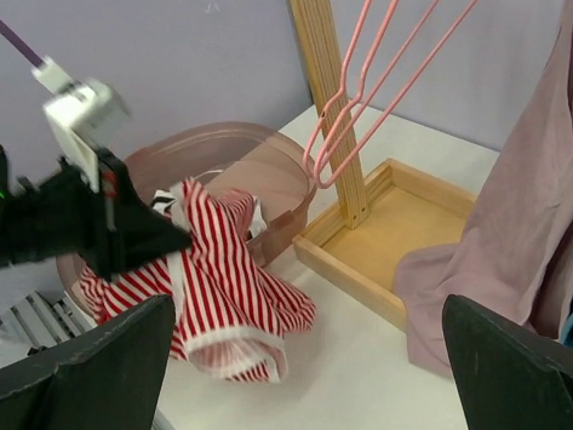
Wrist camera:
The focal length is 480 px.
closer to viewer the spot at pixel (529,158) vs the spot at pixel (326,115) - The spot at pixel (529,158)
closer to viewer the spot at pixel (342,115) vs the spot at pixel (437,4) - The spot at pixel (342,115)
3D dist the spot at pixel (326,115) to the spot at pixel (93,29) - 410 mm
